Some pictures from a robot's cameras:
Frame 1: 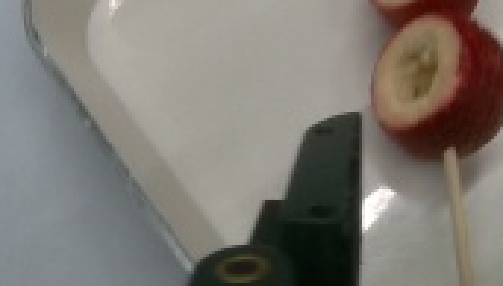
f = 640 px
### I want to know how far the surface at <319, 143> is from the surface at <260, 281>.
approximately 30 mm

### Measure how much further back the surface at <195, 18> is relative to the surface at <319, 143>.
approximately 76 mm

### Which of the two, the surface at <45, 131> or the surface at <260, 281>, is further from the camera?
the surface at <45, 131>

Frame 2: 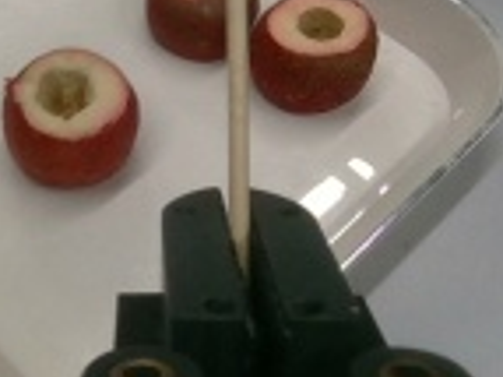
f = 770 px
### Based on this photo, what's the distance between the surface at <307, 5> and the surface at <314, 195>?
approximately 47 mm

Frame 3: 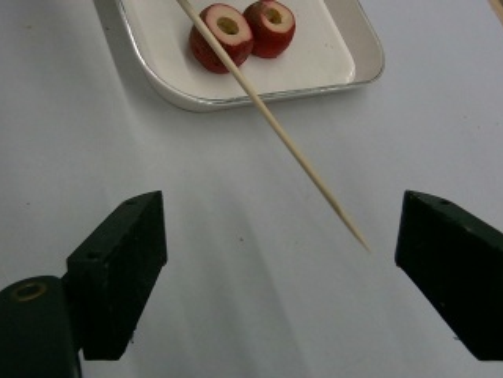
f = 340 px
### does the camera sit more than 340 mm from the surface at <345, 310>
no

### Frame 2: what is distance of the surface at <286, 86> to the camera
approximately 188 mm

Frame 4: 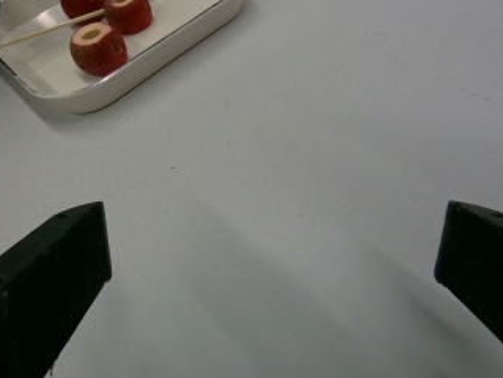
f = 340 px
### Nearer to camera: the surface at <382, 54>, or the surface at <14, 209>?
the surface at <14, 209>

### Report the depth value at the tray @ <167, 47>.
approximately 185 mm

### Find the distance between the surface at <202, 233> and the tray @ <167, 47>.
approximately 111 mm

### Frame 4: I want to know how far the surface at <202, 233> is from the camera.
approximately 133 mm

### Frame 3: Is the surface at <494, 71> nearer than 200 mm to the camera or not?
no

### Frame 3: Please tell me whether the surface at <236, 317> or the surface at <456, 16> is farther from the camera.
the surface at <456, 16>

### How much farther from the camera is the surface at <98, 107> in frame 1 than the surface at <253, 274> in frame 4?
32 mm

